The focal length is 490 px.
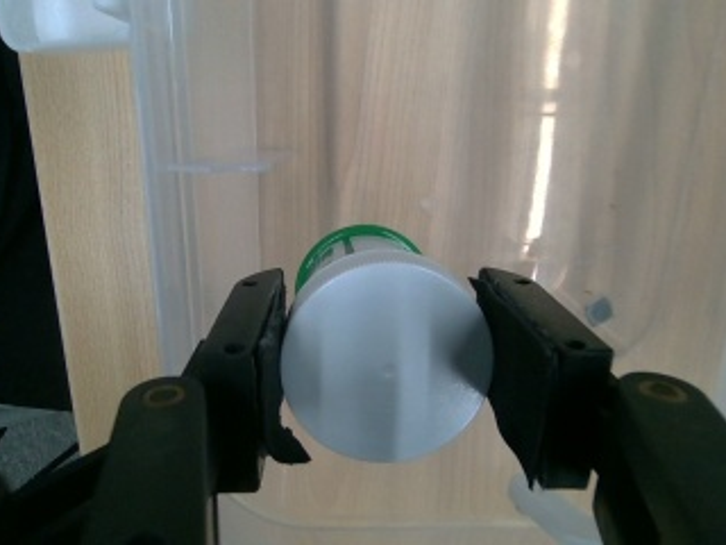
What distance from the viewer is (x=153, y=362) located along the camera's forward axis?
21.5cm

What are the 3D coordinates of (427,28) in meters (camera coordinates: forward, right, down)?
(0.184, 0.024, -0.091)

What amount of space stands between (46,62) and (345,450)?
185mm

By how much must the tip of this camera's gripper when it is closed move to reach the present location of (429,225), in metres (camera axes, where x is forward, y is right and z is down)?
(0.092, 0.024, -0.026)

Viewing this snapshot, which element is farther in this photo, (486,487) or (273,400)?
(486,487)

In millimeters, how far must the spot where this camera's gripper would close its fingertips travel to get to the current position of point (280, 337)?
33

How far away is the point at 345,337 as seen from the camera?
8.4 centimetres

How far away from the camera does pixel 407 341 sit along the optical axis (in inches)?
3.33

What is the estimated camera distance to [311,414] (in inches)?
3.43

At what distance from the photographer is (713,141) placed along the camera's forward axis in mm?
202

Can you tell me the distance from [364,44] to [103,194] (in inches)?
4.66

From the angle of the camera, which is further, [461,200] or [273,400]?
[461,200]

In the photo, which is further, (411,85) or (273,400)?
(411,85)

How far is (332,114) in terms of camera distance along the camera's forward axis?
0.624 feet

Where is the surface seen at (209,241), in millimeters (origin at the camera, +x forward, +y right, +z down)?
(202, -63, -13)

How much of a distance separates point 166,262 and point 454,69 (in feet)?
0.455

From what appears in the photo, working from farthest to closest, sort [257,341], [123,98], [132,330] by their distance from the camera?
[132,330], [123,98], [257,341]

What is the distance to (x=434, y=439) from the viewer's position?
9.0 centimetres

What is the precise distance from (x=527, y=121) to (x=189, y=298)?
15.6 cm

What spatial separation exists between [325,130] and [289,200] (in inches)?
1.23

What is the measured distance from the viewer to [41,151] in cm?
18.8

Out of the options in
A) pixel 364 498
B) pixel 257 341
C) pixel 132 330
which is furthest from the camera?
pixel 364 498

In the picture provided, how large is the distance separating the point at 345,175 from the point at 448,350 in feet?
0.409

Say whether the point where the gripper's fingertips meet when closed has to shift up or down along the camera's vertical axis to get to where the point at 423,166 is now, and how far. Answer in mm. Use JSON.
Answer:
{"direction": "up", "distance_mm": 49}

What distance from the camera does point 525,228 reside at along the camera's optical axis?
0.208 metres

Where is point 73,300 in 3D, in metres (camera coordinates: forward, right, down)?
(0.205, -0.124, 0.012)

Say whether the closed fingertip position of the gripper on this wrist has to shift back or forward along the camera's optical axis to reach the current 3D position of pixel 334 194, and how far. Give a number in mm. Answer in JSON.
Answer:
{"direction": "forward", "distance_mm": 86}
